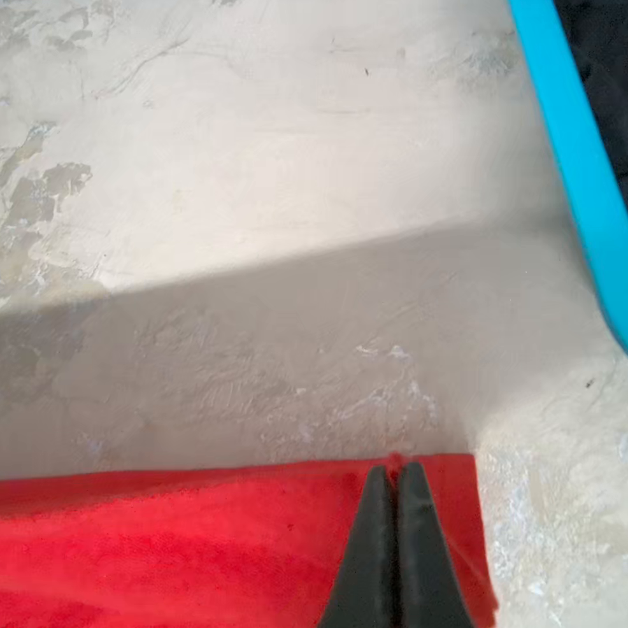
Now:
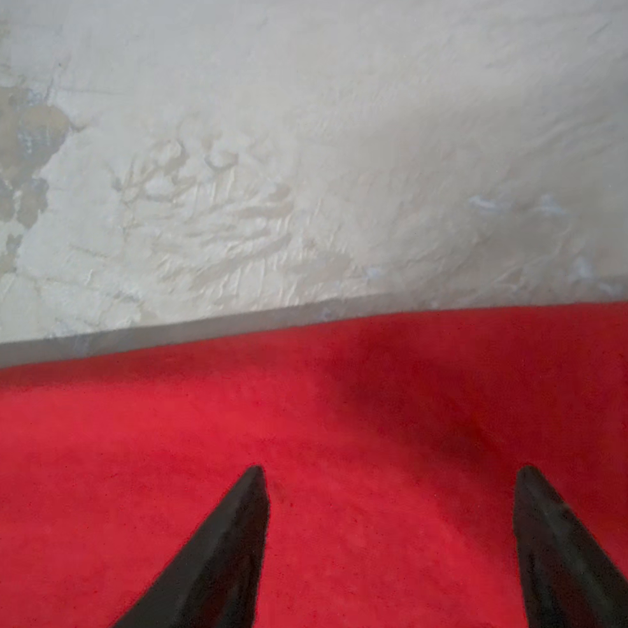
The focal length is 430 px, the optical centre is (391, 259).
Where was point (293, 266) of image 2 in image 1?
[251, 387]
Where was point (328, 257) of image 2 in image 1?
[273, 382]
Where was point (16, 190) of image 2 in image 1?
[59, 336]
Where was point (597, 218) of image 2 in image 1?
[421, 359]
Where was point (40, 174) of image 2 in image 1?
[80, 326]
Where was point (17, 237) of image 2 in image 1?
[55, 370]
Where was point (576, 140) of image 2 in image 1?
[411, 316]
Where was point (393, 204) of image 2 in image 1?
[313, 349]
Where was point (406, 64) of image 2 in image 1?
[323, 270]
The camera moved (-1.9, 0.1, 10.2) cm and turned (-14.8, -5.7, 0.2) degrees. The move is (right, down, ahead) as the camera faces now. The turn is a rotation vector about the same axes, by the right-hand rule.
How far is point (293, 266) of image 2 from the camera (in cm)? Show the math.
In image 1: (251, 387)
Lens distortion: small, but non-square pixels can throw off triangulation
Depth: about 13.8 cm
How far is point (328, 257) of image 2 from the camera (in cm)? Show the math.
In image 1: (273, 382)
Lens distortion: small, but non-square pixels can throw off triangulation
Depth: about 13.5 cm
